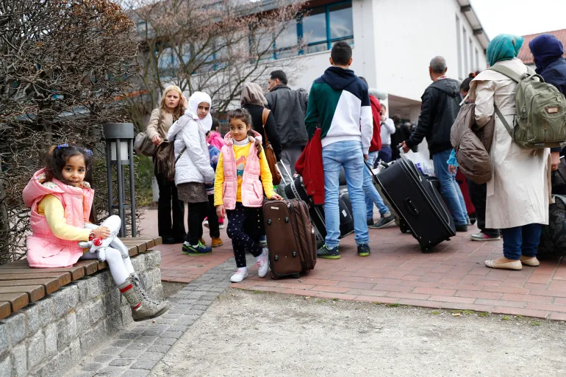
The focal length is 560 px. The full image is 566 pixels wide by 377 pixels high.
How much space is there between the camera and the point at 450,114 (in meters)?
6.45

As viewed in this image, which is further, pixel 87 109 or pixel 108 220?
pixel 87 109

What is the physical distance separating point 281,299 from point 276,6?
45.8ft

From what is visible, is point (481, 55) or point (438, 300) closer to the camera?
point (438, 300)

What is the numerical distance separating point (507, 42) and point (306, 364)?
3.29 m

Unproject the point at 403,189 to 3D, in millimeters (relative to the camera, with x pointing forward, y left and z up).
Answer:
(5605, -1202, -15)

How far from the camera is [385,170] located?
5.68 meters

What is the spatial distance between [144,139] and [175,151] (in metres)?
0.63

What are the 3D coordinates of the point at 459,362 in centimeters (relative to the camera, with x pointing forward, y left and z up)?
(297, -93, -92)

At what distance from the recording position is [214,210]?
6531mm

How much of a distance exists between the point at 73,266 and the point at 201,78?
505 inches

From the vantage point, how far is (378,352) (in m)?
3.16

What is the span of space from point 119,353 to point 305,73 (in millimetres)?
16042

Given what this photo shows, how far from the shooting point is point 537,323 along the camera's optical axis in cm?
347

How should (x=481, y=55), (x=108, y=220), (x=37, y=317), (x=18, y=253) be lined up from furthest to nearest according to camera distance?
(x=481, y=55) → (x=18, y=253) → (x=108, y=220) → (x=37, y=317)

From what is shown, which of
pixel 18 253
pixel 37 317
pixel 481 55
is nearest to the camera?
pixel 37 317

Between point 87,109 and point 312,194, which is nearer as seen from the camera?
point 87,109

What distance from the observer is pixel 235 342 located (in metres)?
3.42

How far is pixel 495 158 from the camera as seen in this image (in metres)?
4.64

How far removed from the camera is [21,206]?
418cm

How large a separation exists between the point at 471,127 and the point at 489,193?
58 cm

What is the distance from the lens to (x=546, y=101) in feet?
14.2

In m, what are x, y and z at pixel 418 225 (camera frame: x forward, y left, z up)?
(5.62, -1.35, -0.37)
